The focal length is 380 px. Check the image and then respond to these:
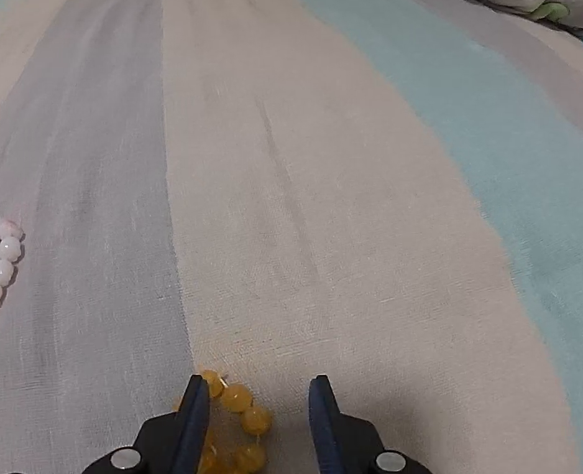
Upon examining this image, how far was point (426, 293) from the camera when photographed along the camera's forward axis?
5.89 inches

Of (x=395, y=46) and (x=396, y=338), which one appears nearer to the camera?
(x=396, y=338)

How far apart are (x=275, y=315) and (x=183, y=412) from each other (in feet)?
0.195

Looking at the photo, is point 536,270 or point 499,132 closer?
point 536,270

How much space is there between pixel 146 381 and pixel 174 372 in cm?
1.1

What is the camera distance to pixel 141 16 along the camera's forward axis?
1.079ft

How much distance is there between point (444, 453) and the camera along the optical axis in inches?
4.48

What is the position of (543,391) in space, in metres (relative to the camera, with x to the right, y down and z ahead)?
(0.108, 0.059, 0.126)

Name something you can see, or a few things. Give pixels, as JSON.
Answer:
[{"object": "yellow bead bracelet", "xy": [230, 448]}]

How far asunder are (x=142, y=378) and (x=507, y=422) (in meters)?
0.141

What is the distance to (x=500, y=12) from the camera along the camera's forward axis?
0.413 metres

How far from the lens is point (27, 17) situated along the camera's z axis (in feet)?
1.232

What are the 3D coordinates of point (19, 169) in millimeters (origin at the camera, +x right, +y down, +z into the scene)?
(-162, -48, 188)

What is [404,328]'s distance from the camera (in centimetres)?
14.1

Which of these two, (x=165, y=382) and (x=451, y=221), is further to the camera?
(x=451, y=221)

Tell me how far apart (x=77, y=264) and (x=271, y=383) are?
9.9cm

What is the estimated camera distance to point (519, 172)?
19.8 cm

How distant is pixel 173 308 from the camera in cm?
14.1
